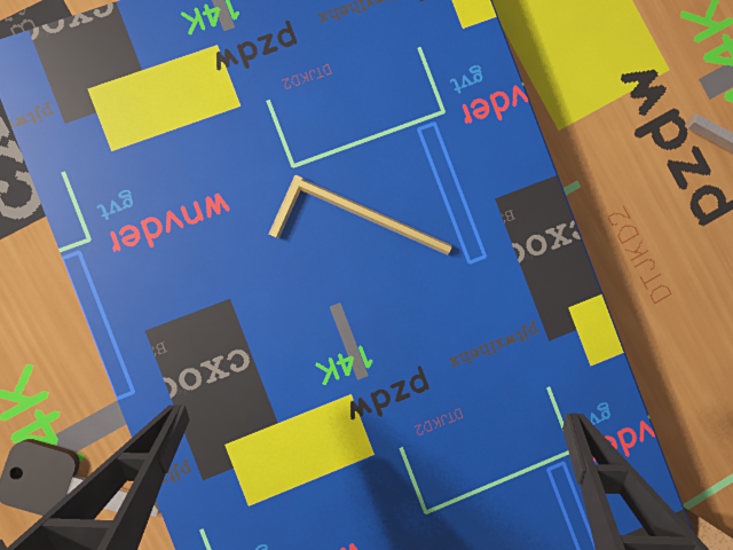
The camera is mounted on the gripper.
Camera distance of the hex key near <353, 209> in centimeters? Round it. -> 17
Range to the book near <341, 312> in centimeters? Round it. -> 17
Say how far the book near <341, 312> is from the hex key near <353, 209>. Use centimeters. Round it. -> 3
Is the surface at <660, 301> in excess of 10 centimeters from the lens? Return a boolean. -> true
